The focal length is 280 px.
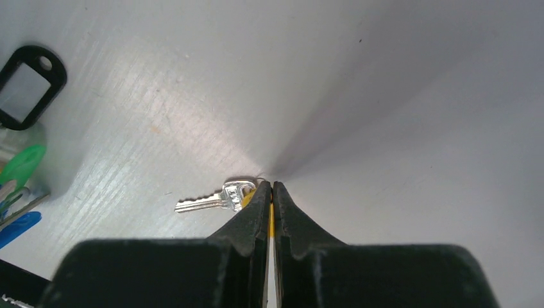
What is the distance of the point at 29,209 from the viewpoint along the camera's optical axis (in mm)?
155

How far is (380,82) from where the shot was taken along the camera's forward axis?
0.129 m

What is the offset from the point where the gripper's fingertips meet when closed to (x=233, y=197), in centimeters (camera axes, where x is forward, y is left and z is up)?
(1.3, 2.2, -0.8)

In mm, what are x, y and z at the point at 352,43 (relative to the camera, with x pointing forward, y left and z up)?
(120, -34, 49)

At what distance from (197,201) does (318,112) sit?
0.088 metres

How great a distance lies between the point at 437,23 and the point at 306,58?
0.056 metres

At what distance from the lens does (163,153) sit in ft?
0.489

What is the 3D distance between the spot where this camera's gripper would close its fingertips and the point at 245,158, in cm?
2.0

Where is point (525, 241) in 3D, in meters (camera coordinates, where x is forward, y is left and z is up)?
(0.180, -0.165, -0.057)

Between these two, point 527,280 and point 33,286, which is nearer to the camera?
point 527,280

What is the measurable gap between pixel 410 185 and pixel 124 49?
16.3 centimetres

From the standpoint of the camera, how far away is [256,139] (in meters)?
0.144

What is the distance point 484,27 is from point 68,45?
18.1 cm

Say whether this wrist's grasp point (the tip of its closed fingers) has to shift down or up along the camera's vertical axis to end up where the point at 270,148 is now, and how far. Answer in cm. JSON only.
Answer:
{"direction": "up", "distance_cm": 2.0}

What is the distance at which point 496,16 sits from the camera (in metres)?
0.114

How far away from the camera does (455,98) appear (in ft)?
0.433

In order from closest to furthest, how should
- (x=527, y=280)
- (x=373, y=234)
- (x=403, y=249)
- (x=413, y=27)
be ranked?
1. (x=403, y=249)
2. (x=413, y=27)
3. (x=373, y=234)
4. (x=527, y=280)

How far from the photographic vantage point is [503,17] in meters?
0.114

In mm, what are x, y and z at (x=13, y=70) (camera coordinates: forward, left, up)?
(124, 119, 38)

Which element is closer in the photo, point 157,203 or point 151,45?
point 151,45

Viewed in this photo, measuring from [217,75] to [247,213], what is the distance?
67 millimetres

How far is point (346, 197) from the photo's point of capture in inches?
6.40

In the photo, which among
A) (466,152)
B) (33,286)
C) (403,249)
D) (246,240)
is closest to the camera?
(403,249)

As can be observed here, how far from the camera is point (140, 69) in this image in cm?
12.6

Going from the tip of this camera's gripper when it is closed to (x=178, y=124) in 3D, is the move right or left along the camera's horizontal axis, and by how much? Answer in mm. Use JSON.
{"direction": "left", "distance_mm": 47}

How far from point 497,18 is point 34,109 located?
214mm
